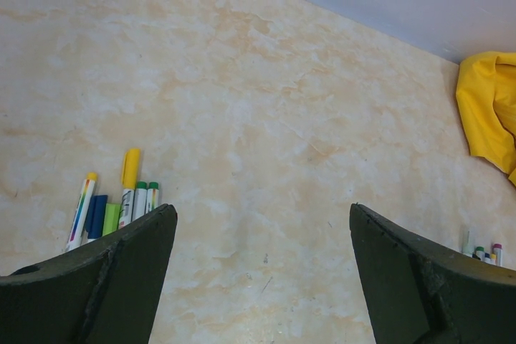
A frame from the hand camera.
- Which direction and how far sideways to align the fingertips with the yellow cap at (132, 154)? I need it in centimeters.
- 12.8 centimetres left
- What forward advance puts the fingertips level with the yellow cap at (132, 154)? I need it in centimeters.
- 12.9 centimetres
